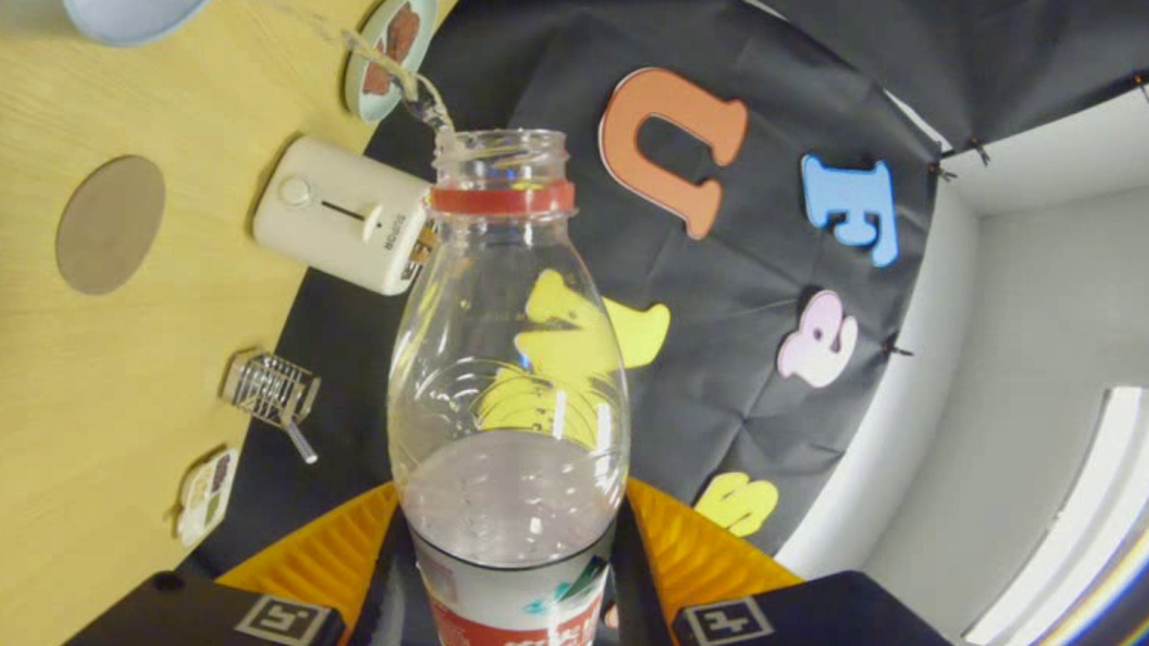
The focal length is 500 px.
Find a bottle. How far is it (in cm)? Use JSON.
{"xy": [503, 404], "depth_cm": 9.9}
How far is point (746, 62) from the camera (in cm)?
90.7
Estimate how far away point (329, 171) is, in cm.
44.0
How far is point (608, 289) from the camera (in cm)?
89.7
